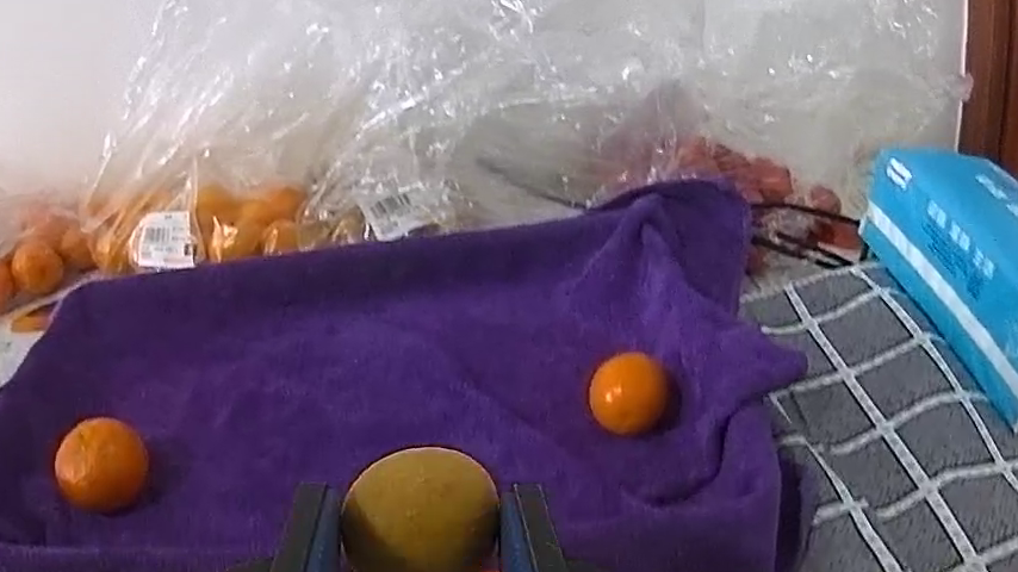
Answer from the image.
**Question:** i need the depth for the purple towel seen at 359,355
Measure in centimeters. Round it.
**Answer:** It's roughly 36 centimeters from the lens.

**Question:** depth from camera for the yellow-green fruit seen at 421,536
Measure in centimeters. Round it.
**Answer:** Around 12 centimeters.

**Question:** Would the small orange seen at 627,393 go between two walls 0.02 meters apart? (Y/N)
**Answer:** N

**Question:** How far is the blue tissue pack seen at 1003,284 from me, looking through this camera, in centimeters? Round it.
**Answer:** 24 centimeters from the camera.

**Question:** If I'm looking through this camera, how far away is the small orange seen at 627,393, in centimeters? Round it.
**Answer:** It's about 28 centimeters away.

